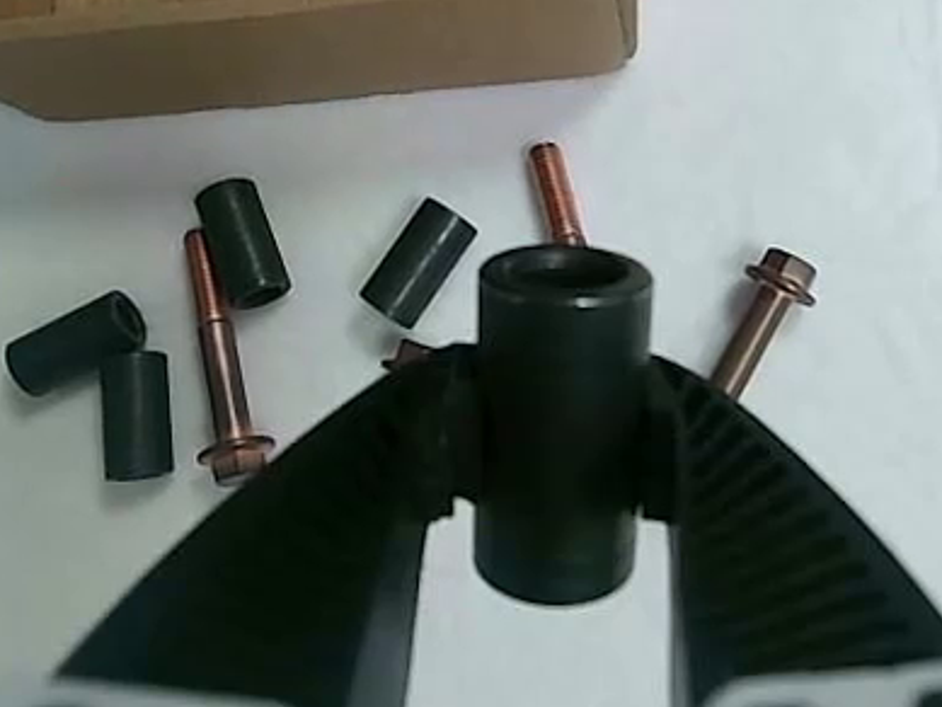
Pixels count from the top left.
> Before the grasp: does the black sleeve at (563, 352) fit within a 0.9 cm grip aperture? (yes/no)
no
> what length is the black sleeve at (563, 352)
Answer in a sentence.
From one end to the other, the black sleeve at (563, 352) is roughly 4.4 cm.
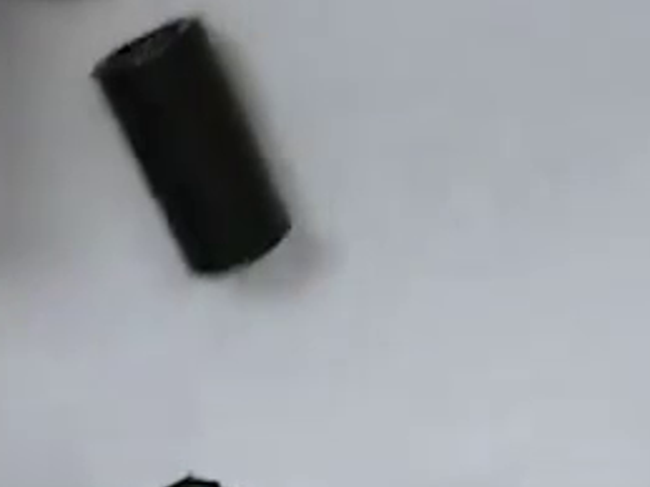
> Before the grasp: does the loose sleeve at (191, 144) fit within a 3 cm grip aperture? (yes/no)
yes
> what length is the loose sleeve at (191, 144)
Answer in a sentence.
From one end to the other, the loose sleeve at (191, 144) is roughly 3.7 cm.
